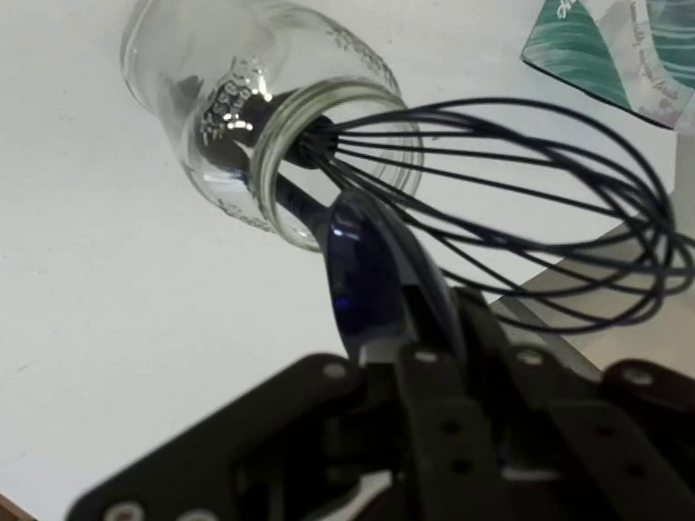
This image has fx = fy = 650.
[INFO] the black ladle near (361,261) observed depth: 17.1 centimeters
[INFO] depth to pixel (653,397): 11.6 centimeters
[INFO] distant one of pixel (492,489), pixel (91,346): Pixel (91,346)
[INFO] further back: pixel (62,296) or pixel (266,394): Pixel (62,296)
